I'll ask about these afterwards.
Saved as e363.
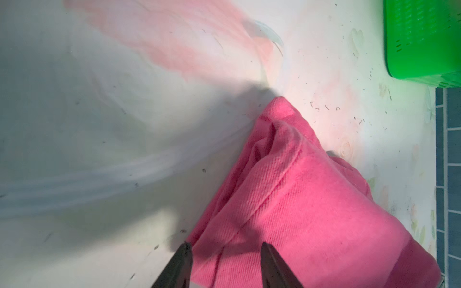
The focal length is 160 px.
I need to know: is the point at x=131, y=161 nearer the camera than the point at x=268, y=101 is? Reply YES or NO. YES
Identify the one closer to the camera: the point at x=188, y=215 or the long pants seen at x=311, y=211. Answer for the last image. the long pants seen at x=311, y=211
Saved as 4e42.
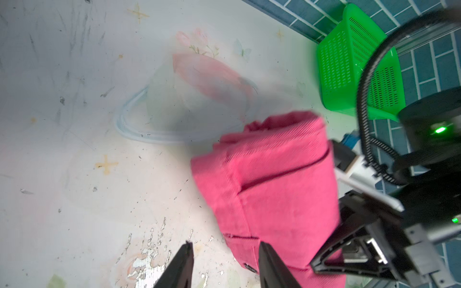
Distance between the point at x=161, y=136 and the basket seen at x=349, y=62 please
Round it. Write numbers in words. forty-eight centimetres
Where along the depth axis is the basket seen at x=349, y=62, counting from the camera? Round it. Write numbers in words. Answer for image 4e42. forty centimetres
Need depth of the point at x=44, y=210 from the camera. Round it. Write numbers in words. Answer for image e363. nine centimetres
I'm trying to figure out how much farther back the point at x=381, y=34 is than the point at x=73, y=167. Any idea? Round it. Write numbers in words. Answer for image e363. eighteen centimetres
